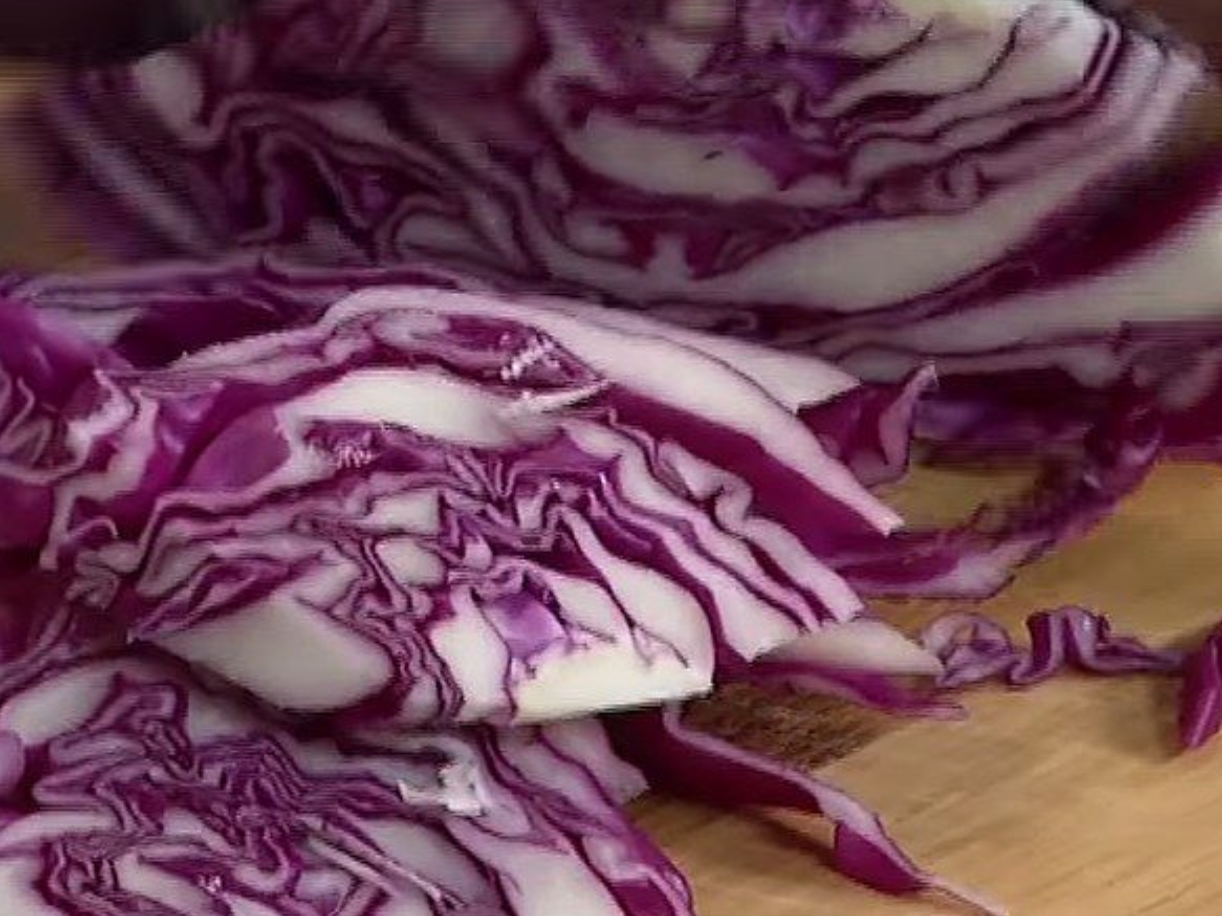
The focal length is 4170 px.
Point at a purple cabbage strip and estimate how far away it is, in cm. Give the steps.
Position in the image: (1017, 525)
Edge pixels: (870, 596), (1160, 441)
Size in the image = √((1160 − 870)² + (596 − 441)²) = 329 px
Physical size ≈ 3.0 cm
Depth = focal length × physical size / size in the image = 4170 × 3.0 / 329 = 38.0 cm
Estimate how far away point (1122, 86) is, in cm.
37.6
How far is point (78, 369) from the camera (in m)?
0.375
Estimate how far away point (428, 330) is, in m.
0.386
